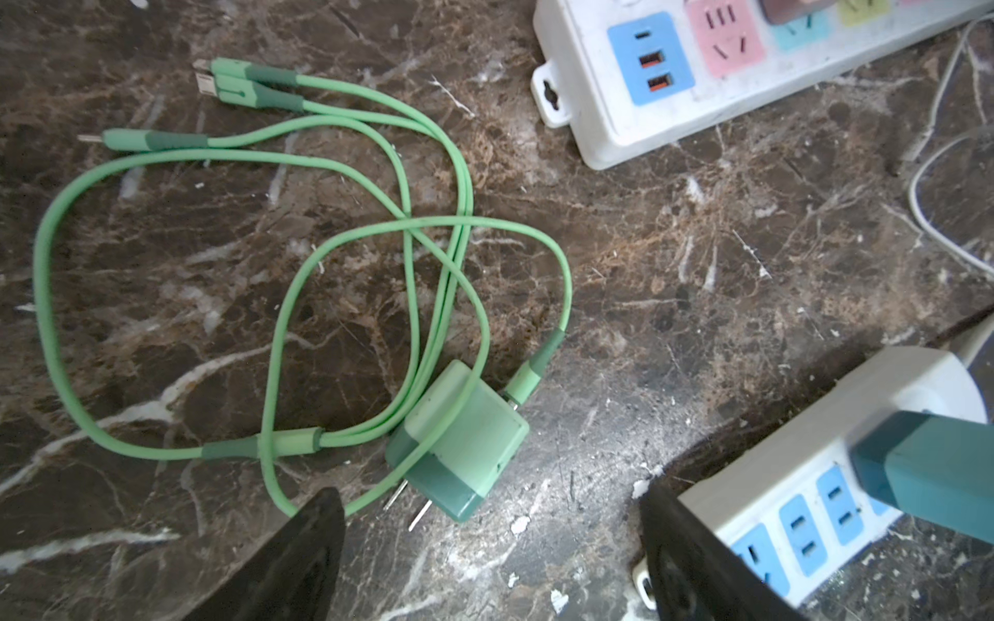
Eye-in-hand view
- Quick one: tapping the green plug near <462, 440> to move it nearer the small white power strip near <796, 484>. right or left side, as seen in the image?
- left
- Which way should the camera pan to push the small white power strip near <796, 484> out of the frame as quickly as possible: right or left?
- left
